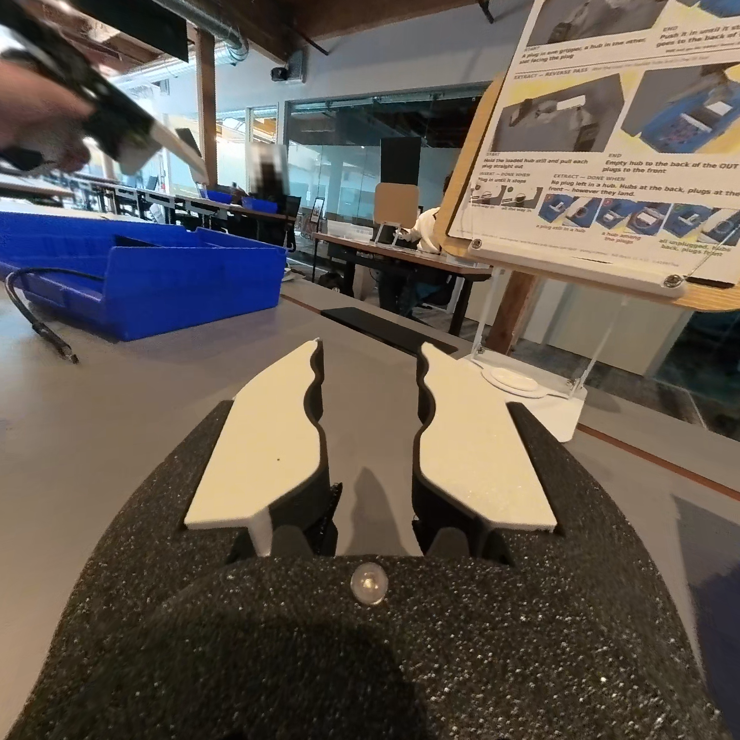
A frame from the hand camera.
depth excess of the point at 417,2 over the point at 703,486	3.112 m
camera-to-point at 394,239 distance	2.052 m
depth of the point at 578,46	0.345 m
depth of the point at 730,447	0.373 m
